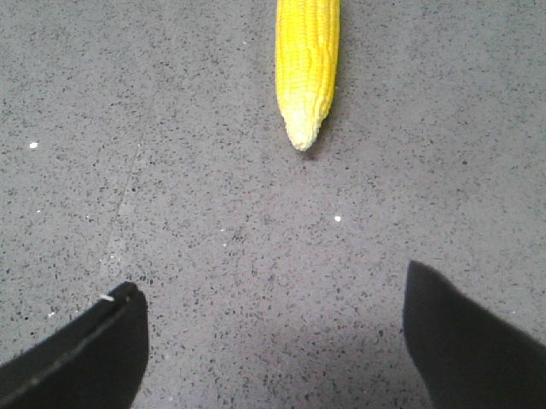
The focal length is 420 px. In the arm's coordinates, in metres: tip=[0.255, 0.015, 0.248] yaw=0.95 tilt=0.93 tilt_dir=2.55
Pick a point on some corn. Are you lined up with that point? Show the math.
Corn: at (308, 23)
Where the gripper would land if lowered vertically: (291, 386)
Gap right in the image: about 0.023 m
Gap up in the image: about 0.238 m
Image right, in the arm's axes = (cos(yaw), sin(yaw)) = (cos(0.95), sin(0.95)) = (0.582, 0.813)
Image up, in the arm's axes = (-sin(yaw), cos(yaw)) = (-0.813, 0.582)
Move = gap right * image right + gap up * image up = 0.023 * (0.582, 0.813) + 0.238 * (-0.813, 0.582) = (-0.180, 0.157) m
Target = tip + move = (0.255, 0.015) + (-0.180, 0.157) = (0.075, 0.172) m
Distance to move = sqrt((-0.180)^2 + 0.157^2) = 0.239 m
Lined up (within 0.02 m)? 0.239 >= 0.02, so no
